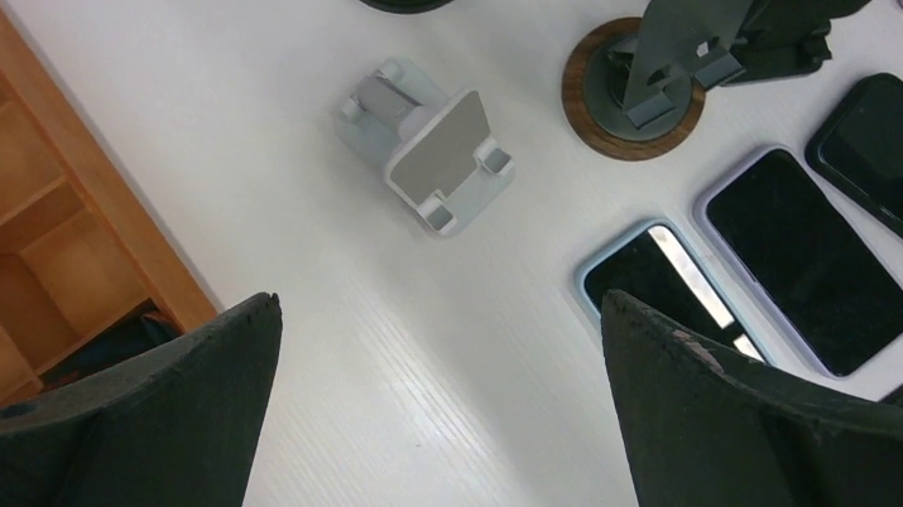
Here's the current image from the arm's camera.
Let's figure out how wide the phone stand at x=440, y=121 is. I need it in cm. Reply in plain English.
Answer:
The physical width of the phone stand at x=440, y=121 comes out to 6.0 centimeters.
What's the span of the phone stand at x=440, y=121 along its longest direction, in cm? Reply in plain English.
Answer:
Based on the photo, the length of the phone stand at x=440, y=121 is estimated at 10.8 centimeters.
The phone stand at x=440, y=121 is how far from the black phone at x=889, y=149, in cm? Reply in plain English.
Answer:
Going straight from the black phone at x=889, y=149 to the phone stand at x=440, y=121 covers 30.2 centimeters.
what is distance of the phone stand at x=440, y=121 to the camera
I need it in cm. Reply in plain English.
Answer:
The distance between the lens and the phone stand at x=440, y=121 is 25.6 centimeters.
